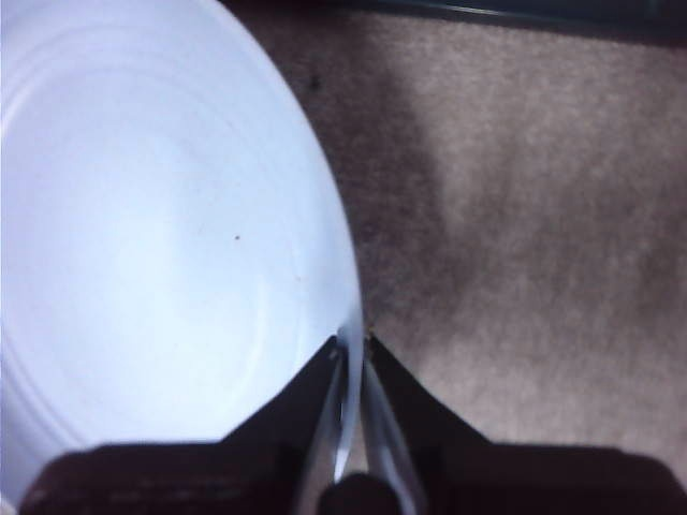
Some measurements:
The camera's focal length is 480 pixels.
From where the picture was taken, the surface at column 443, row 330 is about 5.4 in away.
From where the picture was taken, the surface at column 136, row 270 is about 6.5 in away.
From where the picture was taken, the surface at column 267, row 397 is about 6.0 in away.
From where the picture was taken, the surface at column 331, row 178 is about 5.4 in away.
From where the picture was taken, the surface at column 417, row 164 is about 5.2 in away.
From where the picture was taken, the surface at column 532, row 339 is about 5.1 in away.
